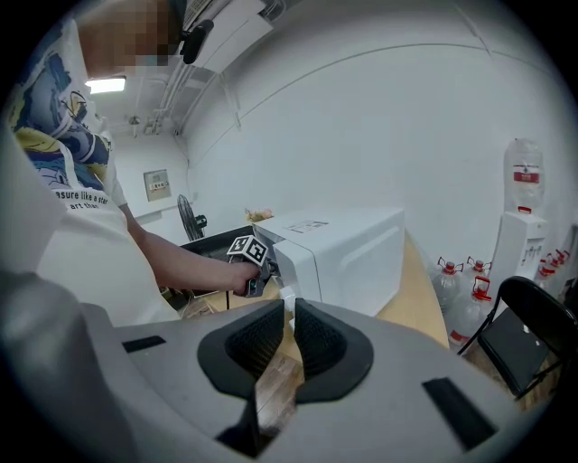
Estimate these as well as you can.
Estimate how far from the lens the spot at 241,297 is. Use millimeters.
~475 millimeters
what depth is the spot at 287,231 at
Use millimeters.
~276 millimeters
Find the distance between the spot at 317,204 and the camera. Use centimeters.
~106.4 centimeters
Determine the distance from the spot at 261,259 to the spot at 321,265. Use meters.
~0.220 meters
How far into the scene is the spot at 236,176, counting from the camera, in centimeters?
~151.6 centimeters
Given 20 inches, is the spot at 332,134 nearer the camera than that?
No
